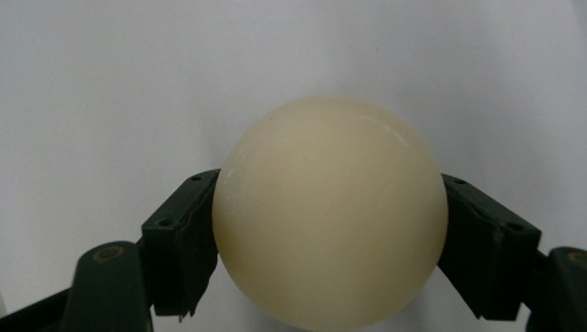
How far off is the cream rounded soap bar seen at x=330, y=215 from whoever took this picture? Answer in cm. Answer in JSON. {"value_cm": 7.2}
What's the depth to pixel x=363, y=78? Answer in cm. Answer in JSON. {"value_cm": 11.2}
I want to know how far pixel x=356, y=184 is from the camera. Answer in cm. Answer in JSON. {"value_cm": 7.1}
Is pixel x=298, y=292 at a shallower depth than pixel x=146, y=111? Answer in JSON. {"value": true}
